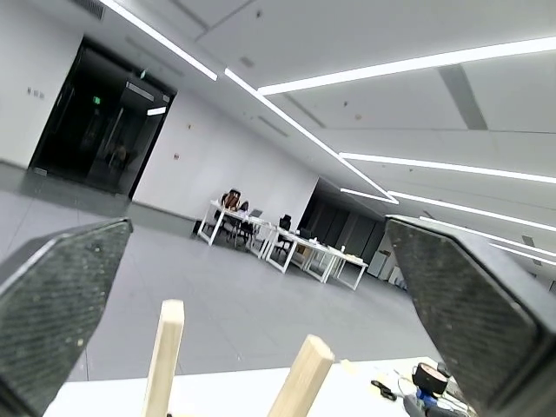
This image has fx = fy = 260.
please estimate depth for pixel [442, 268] I'd estimate 7.5cm.
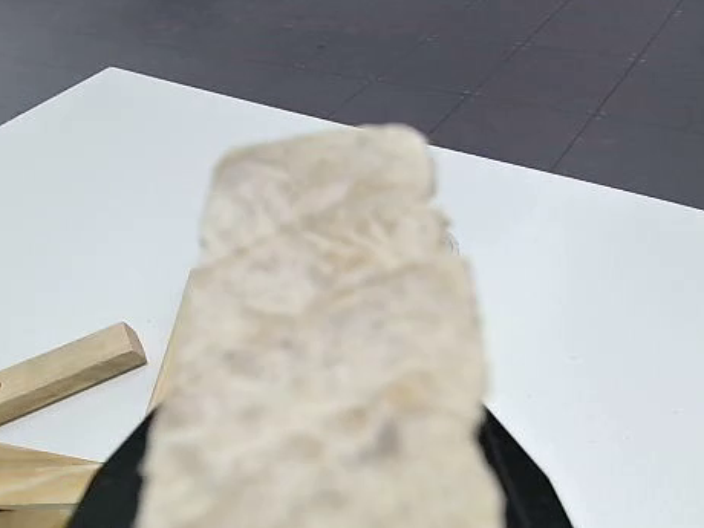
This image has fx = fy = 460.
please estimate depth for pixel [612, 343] I'd estimate 27.4cm.
